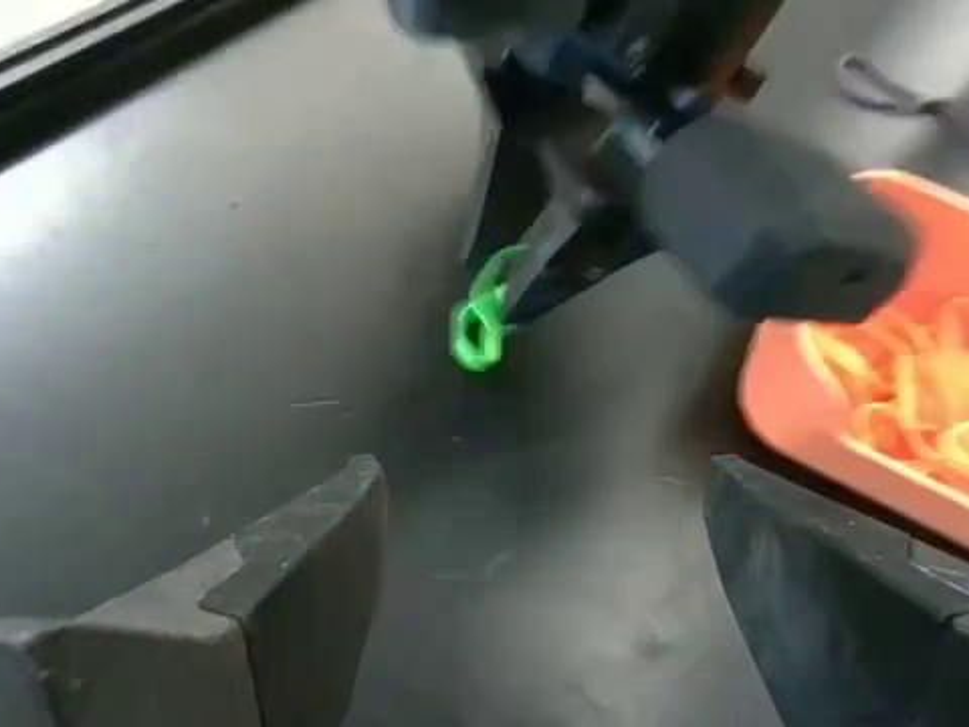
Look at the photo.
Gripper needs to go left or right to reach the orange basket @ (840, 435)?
right
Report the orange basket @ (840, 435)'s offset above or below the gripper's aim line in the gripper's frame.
down 34 mm
